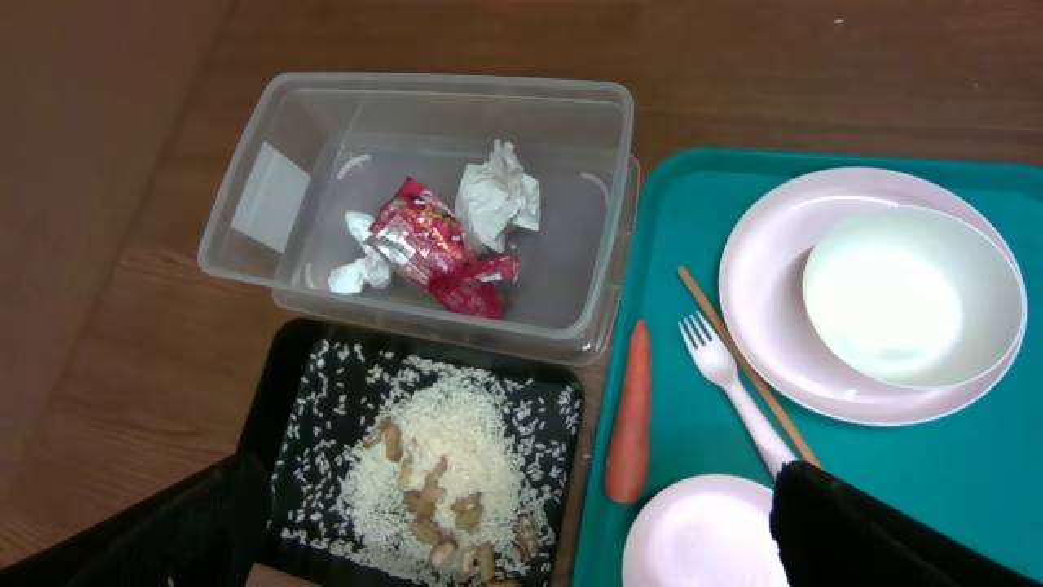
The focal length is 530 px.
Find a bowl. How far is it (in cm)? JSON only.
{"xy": [905, 294], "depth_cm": 36.8}
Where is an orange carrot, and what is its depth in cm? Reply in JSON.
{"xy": [628, 410], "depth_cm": 37.6}
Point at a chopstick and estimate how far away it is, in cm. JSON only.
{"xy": [714, 317], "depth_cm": 39.3}
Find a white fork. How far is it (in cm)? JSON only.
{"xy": [729, 388], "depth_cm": 37.3}
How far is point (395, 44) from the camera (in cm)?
56.8
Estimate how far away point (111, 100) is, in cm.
55.5
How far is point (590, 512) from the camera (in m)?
0.37
